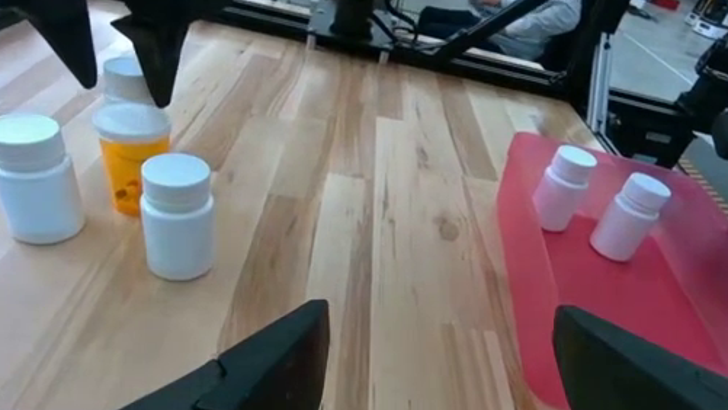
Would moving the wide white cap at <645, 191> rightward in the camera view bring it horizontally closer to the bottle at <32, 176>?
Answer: No.
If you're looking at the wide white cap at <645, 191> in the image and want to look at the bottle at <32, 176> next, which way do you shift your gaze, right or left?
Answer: Left.
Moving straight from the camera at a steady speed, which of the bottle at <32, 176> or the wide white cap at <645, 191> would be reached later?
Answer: The wide white cap.
